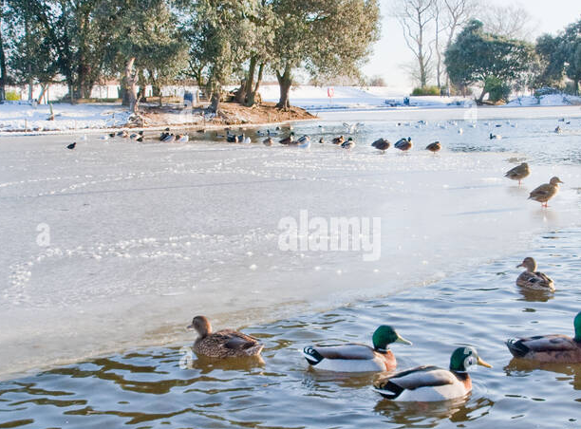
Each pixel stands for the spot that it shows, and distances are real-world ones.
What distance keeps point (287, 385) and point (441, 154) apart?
23733mm

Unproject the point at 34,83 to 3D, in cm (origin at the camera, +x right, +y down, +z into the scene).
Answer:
(-1782, -909, 6015)

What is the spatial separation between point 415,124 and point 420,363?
46.3m

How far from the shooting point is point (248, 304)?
29.9 feet

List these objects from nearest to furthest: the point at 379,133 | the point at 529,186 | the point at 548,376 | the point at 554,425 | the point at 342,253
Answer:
the point at 554,425 → the point at 548,376 → the point at 342,253 → the point at 529,186 → the point at 379,133

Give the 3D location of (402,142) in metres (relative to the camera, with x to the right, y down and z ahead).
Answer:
(4.00, -2.54, 29.94)

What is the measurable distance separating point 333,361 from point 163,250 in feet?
18.9

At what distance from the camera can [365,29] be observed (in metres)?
61.6

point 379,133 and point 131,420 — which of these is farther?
point 379,133

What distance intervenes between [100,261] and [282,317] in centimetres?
377

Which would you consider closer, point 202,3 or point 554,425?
point 554,425

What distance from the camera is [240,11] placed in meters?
52.3

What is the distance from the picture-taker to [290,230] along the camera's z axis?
13615 millimetres

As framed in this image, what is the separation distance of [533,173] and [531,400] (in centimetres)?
1676

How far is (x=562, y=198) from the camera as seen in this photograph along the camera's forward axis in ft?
57.4

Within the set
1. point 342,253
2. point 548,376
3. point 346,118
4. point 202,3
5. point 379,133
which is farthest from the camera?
point 346,118

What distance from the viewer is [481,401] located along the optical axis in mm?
6373

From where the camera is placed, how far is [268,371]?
7.10 m

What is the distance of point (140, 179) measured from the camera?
21.8 m

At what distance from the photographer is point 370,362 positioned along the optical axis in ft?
22.3

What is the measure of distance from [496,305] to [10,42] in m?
54.2

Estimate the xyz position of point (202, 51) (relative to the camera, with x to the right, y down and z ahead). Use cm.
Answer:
(-547, -1016, 5375)
